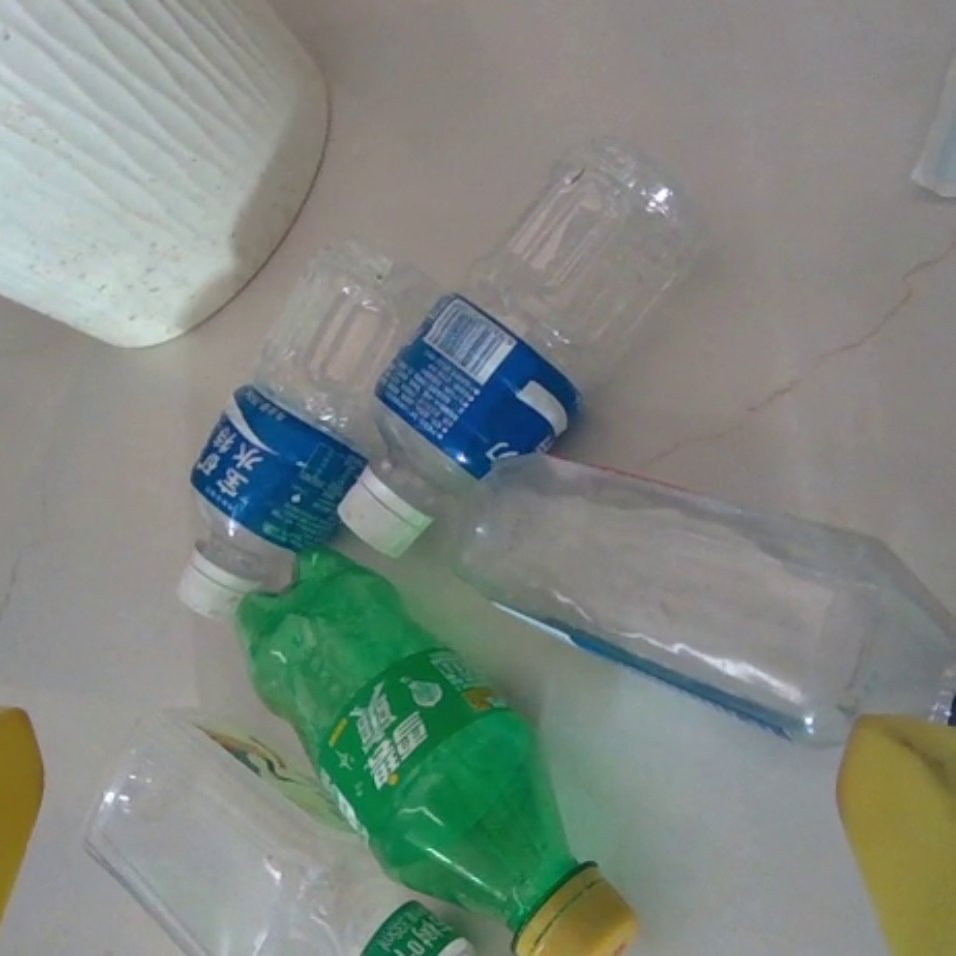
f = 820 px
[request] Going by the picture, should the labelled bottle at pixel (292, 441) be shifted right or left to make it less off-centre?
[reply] right
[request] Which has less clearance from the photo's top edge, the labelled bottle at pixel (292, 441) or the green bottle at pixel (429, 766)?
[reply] the labelled bottle
